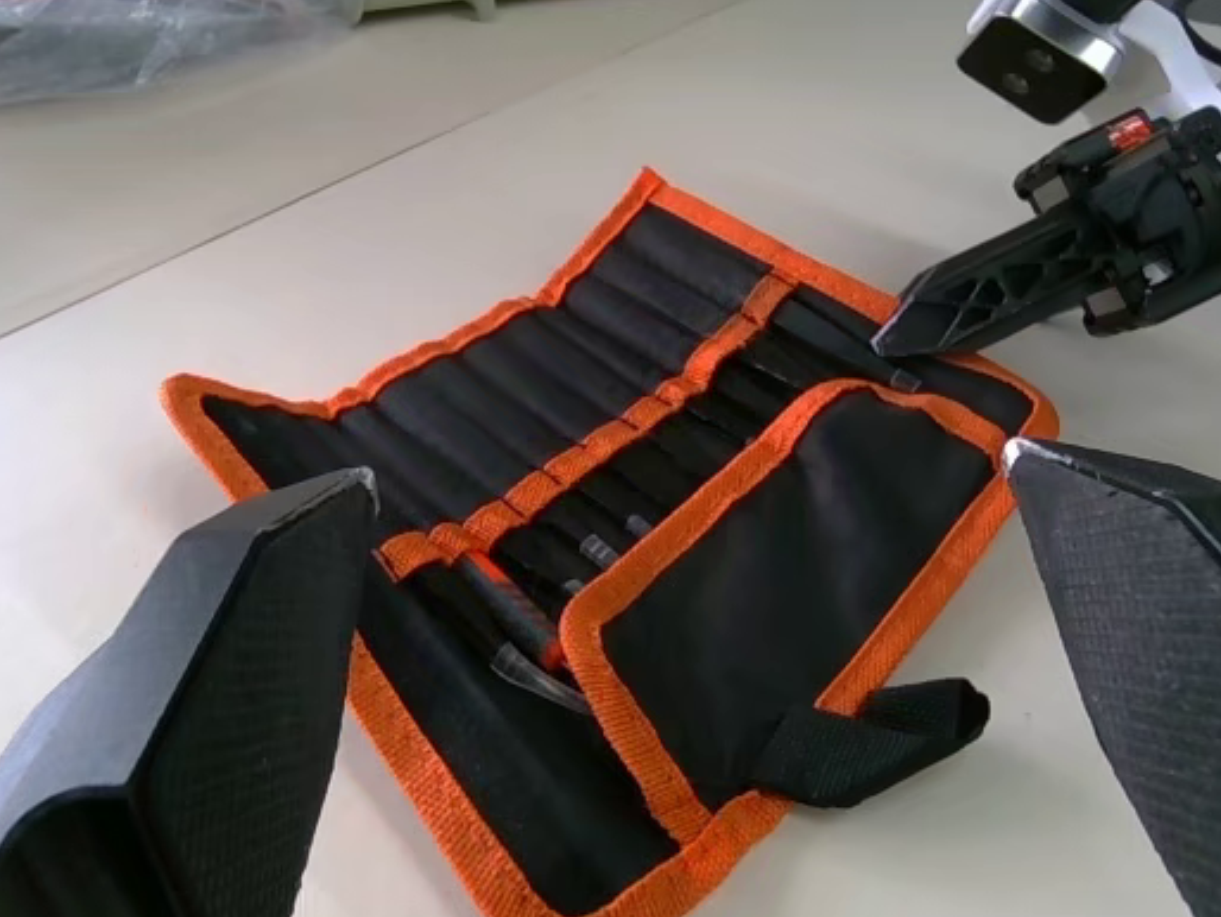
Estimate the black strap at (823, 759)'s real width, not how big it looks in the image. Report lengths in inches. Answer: 0.7
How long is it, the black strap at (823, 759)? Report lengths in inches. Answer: 2.1
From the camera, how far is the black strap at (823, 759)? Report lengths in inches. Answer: 7.8
